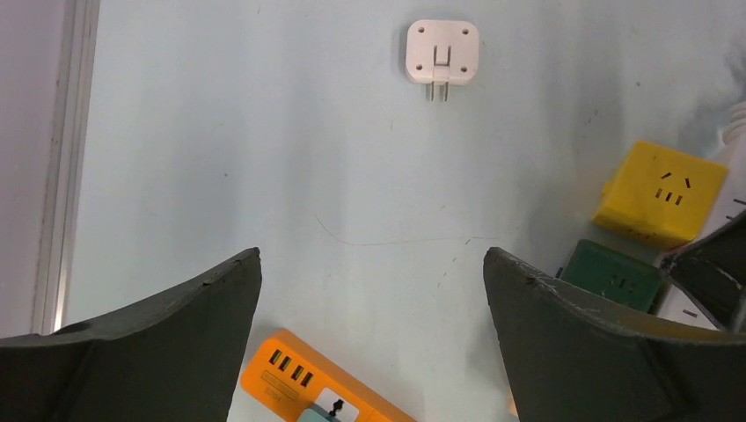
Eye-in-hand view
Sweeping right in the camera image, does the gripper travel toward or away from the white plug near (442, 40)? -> Toward
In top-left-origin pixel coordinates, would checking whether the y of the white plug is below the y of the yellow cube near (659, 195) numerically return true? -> Yes
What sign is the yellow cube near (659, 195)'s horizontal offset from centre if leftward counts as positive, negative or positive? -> Negative
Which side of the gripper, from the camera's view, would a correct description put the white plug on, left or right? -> Right
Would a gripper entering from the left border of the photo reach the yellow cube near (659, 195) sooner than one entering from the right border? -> No
